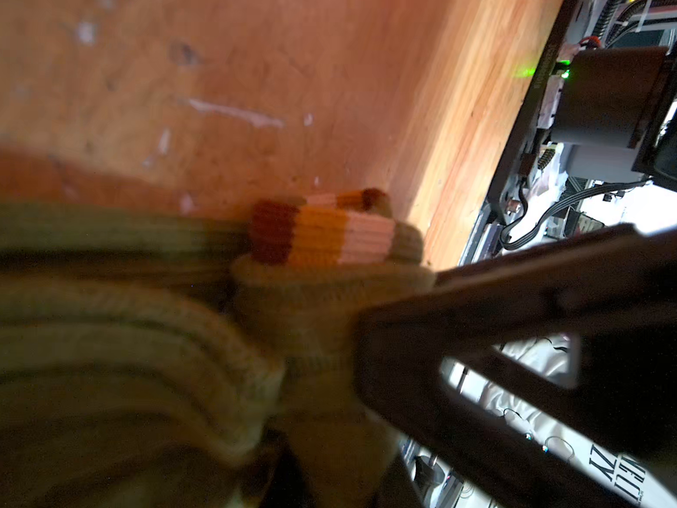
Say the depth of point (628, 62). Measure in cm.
Roughly 19.1cm.
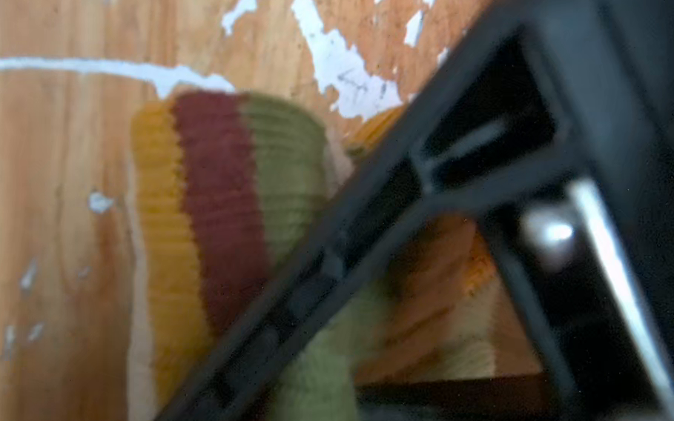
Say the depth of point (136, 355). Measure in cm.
Roughly 9.1cm.
